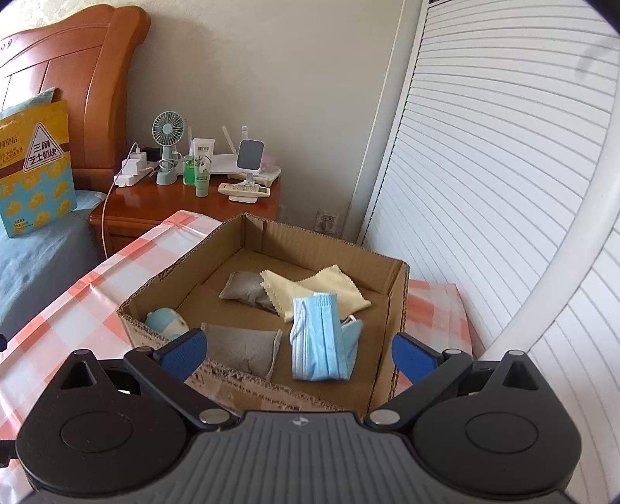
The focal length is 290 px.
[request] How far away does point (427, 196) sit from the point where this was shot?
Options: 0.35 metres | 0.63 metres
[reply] 0.63 metres
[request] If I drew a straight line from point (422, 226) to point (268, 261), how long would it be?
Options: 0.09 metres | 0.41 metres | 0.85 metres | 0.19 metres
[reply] 0.41 metres
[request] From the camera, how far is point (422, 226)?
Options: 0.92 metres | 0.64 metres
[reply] 0.64 metres
